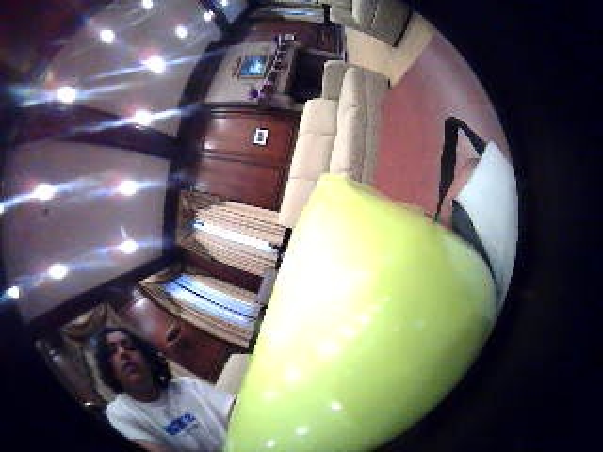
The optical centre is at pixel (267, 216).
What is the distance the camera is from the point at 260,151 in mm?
3072

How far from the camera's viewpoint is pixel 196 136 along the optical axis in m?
3.344

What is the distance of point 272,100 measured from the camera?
270.6cm

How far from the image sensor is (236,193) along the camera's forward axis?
10.767 ft

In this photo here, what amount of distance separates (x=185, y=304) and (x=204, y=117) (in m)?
4.570

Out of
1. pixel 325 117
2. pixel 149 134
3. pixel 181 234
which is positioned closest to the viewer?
pixel 325 117

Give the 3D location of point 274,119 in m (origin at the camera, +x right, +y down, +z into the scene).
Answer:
(0.147, -2.194, 2.922)

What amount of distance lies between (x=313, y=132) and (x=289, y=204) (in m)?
0.851

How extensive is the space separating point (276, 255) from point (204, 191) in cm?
234.1

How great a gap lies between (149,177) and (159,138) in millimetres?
1018

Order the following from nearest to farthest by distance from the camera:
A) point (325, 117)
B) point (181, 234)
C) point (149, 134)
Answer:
point (325, 117), point (149, 134), point (181, 234)

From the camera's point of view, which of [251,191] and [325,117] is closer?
[325,117]

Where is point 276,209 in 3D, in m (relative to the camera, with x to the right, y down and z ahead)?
(0.183, -0.137, 3.151)

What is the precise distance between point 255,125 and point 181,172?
7.590ft

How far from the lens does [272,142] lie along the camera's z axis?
2.999 metres

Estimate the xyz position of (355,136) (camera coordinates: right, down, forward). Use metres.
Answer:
(0.625, -0.572, 0.861)

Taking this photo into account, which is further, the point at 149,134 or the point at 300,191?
the point at 149,134

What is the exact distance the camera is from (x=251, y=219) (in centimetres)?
324.5

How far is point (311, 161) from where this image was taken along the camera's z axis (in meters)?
1.452

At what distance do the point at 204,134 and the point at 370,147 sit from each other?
378.8cm

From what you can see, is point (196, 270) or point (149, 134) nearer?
point (149, 134)

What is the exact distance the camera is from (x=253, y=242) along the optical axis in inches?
130.44

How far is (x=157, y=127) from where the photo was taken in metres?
2.635
